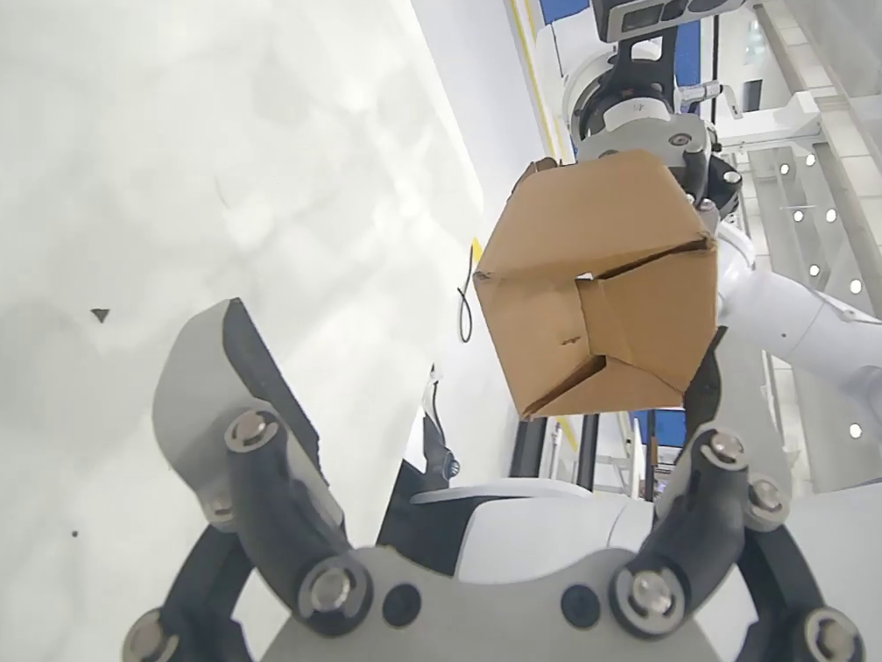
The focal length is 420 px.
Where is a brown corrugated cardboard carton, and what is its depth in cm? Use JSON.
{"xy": [597, 265], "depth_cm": 14.5}
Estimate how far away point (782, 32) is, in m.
5.30
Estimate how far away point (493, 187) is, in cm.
225.9
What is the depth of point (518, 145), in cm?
259.4
